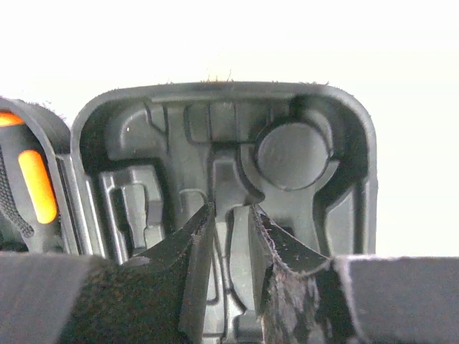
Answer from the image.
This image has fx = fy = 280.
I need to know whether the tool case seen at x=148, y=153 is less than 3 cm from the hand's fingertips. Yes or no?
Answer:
no
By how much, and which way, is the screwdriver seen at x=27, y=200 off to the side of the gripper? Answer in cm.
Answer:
left: 10.2 cm
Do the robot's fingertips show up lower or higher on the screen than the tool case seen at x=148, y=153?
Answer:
lower
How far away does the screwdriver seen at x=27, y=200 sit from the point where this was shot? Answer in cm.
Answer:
14.0 cm
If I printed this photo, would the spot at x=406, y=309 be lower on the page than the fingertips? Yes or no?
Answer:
yes
